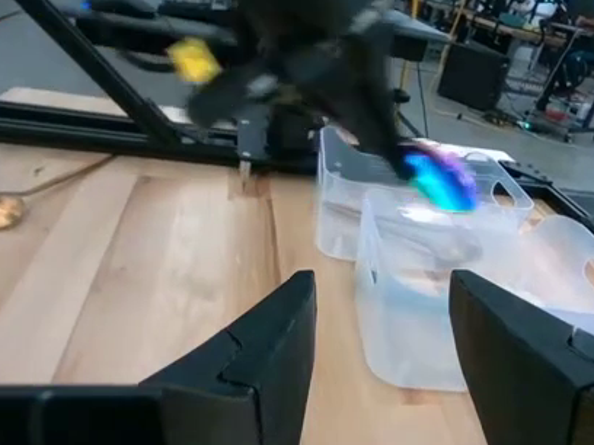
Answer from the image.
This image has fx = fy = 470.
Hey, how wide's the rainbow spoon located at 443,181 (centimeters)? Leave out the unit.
2.8
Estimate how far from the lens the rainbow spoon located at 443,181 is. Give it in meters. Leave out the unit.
0.270
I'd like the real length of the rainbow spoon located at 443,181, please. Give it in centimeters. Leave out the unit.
5.6
